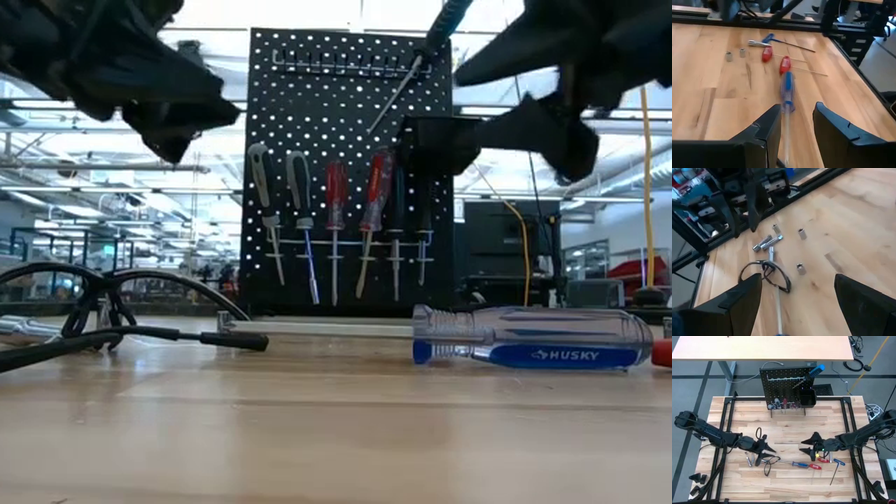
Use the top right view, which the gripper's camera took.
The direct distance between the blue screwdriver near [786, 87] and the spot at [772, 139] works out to 0.23 m.
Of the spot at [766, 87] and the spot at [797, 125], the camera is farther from the spot at [766, 87].
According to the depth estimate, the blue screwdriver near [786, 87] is 0.30 m from the camera.
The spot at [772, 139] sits 0.07 m from the camera.
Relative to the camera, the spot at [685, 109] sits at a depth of 0.26 m.
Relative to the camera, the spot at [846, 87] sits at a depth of 0.37 m.
